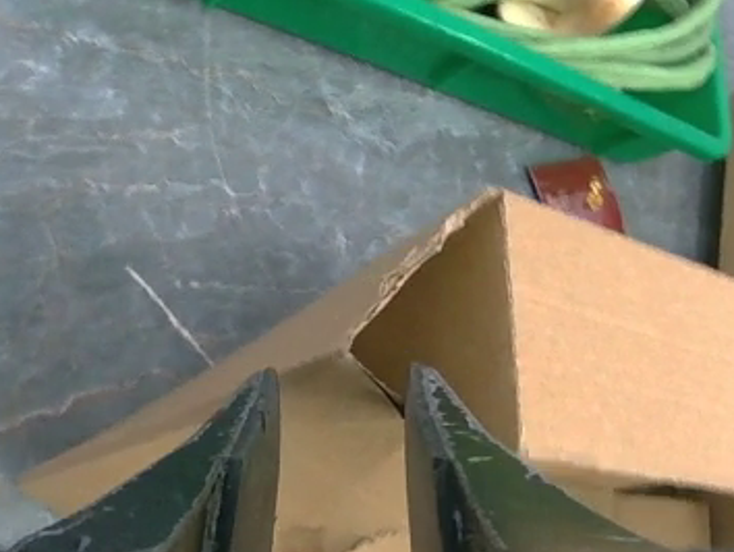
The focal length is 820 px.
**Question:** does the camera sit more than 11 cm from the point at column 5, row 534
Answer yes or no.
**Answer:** Yes.

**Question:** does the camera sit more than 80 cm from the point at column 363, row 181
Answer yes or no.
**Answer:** No.

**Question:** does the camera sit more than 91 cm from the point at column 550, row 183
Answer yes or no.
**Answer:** No.

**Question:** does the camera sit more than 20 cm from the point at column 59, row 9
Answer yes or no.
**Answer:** Yes.

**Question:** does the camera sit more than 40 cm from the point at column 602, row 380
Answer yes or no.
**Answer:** No.

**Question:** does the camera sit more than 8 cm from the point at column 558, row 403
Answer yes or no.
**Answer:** Yes.

